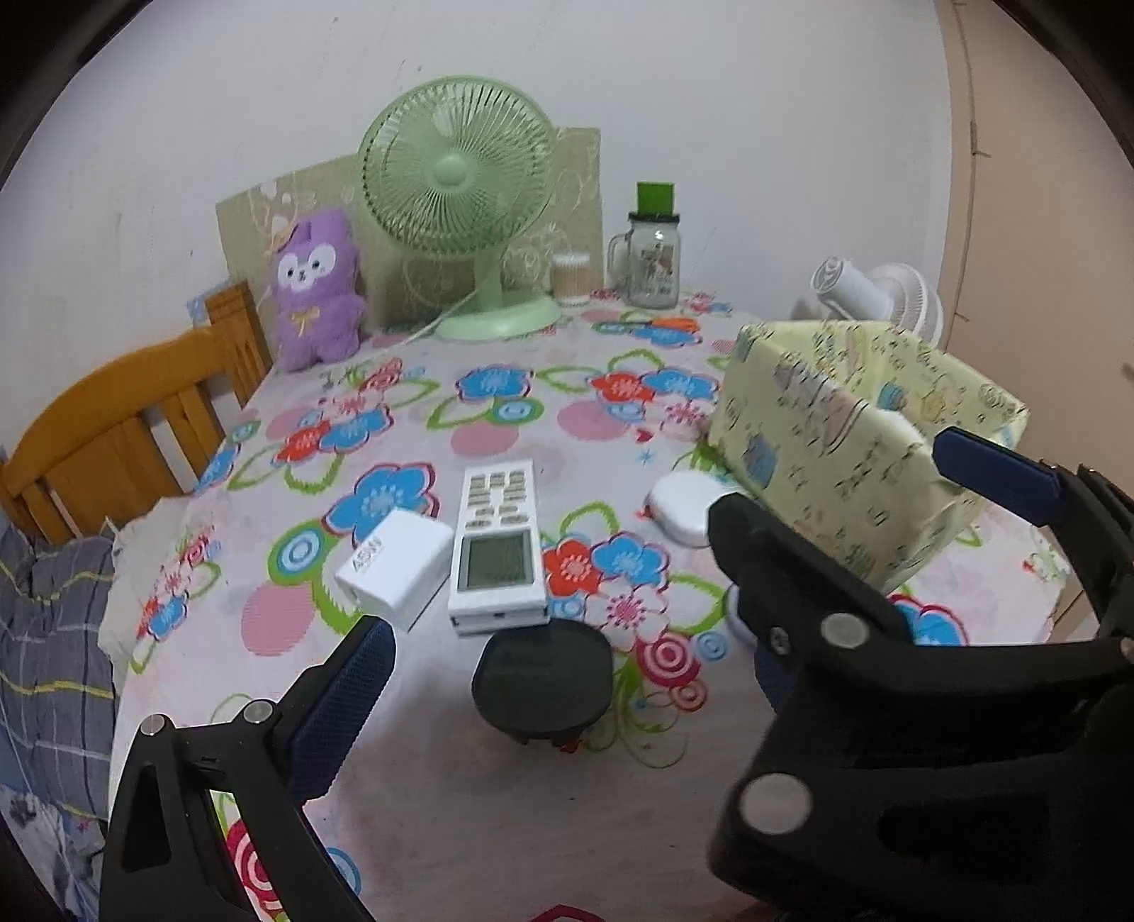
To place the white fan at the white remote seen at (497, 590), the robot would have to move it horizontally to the left in the image.
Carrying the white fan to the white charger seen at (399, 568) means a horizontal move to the left in the frame.
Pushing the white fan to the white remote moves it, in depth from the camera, closer
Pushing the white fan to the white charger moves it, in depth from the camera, closer
